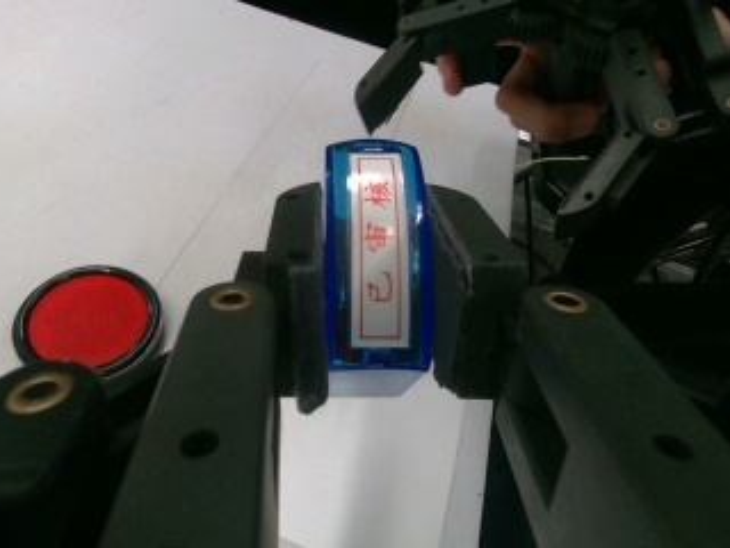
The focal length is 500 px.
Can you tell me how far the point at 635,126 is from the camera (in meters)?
0.18

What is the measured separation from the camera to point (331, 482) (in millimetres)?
230

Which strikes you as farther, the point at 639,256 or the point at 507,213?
the point at 639,256

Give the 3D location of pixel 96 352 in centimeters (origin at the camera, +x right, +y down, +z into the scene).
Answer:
(-12.8, 3.8, 22.8)

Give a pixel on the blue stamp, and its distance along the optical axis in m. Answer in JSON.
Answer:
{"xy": [375, 268], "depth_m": 0.102}

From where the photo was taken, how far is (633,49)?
0.615 feet

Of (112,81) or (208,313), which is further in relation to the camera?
(112,81)

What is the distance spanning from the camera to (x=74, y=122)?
0.34m

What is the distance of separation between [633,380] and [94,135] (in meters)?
0.37

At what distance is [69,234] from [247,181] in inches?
4.65

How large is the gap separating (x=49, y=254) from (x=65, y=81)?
17.6 cm

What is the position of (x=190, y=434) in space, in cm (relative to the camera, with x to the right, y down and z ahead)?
(-1.9, 1.8, 5.3)

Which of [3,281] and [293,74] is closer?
[3,281]

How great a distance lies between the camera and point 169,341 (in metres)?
0.25

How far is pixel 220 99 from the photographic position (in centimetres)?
39.3

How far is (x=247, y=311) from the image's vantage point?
7.6 centimetres

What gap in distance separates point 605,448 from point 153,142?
0.36 meters

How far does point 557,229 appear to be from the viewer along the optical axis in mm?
178
